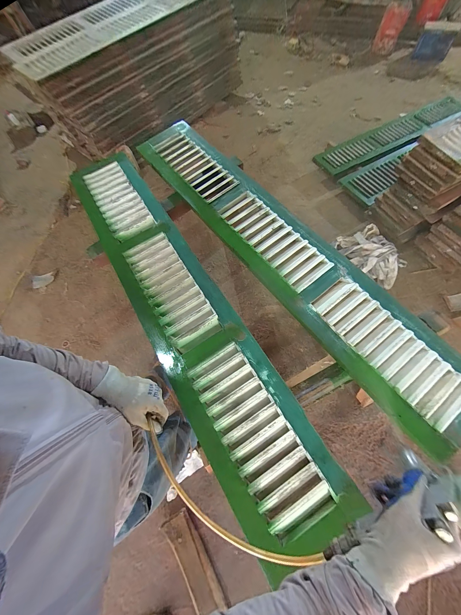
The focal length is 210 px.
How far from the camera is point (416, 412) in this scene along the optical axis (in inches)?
23.19

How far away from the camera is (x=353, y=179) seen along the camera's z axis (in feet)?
5.526

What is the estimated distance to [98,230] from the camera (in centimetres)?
90.5

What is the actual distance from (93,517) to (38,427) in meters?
0.111

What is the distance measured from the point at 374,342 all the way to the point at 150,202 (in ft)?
3.398

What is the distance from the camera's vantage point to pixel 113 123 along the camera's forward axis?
5.948 feet

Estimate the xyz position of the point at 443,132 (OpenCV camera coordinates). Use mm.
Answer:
(1068, -874, 1069)

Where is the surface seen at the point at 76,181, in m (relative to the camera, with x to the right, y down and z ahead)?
(-0.764, -0.626, 1.061)

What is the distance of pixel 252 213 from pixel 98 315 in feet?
4.402

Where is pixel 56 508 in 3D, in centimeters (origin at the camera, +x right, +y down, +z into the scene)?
(-15.2, 17.5, 18.6)

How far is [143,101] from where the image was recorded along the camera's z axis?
5.763 ft

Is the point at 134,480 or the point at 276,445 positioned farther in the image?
the point at 276,445

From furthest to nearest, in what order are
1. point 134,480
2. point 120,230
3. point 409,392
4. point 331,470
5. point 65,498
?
1. point 120,230
2. point 409,392
3. point 331,470
4. point 134,480
5. point 65,498

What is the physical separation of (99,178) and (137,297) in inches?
26.09

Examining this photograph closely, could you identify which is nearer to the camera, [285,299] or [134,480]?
[134,480]

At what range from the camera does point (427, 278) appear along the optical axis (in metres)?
1.453

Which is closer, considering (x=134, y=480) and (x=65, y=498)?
(x=65, y=498)

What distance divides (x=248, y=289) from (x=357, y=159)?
4.607 ft

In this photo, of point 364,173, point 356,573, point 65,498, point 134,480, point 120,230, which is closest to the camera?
point 65,498

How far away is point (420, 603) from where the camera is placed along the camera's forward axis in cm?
89.9

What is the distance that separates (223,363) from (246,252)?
42.2cm

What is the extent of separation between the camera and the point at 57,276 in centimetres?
172.7

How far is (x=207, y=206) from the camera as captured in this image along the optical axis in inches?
35.70
